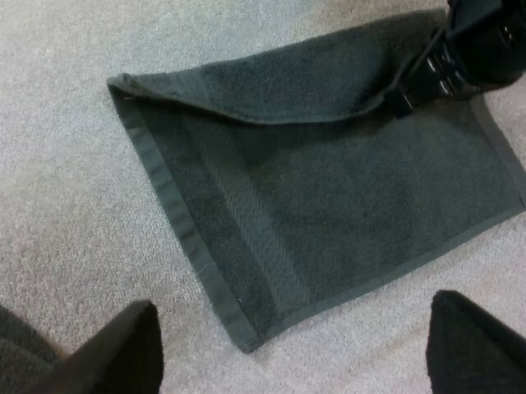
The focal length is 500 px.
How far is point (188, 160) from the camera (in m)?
0.41
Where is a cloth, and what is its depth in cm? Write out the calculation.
Position in the image: (302, 197)
Opposite edges: (273, 51), (389, 281)
Span in pixels = sqrt((389 - 273)^2 + (281 - 51)^2) = 258 px
Actual span: about 21.5 cm
Depth = focal length * actual span / span in pixels = 500 * 21.5 / 258 = 41.7 cm
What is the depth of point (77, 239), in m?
0.39
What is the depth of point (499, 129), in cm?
43.2
